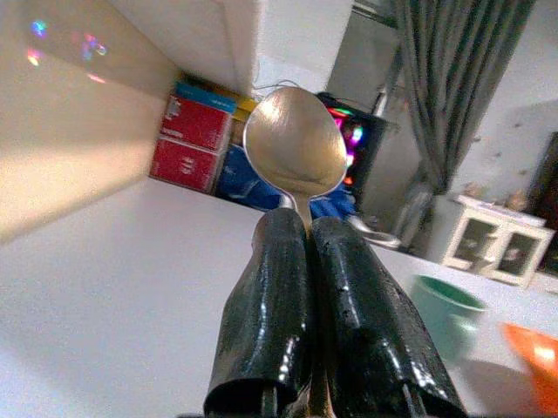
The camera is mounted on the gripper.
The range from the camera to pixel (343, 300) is 0.062m.
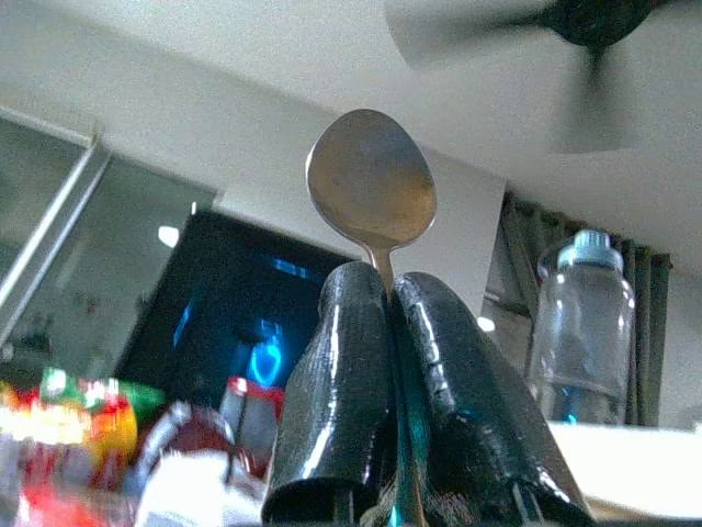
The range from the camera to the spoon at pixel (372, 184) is 0.128m.
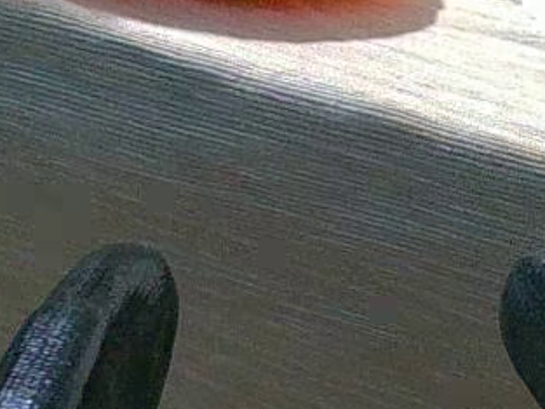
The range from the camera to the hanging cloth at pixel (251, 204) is 0.176m.
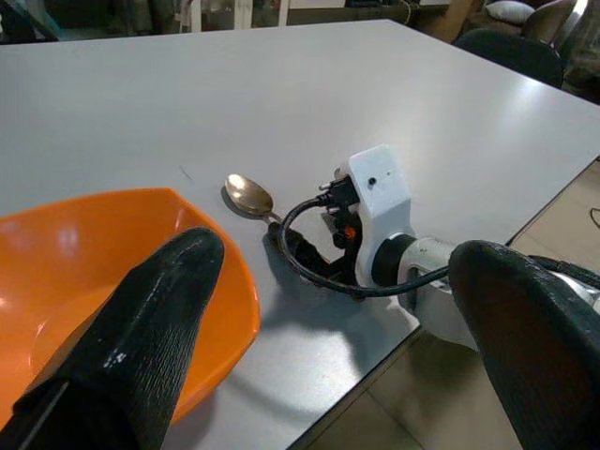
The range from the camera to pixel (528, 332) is 0.072m.
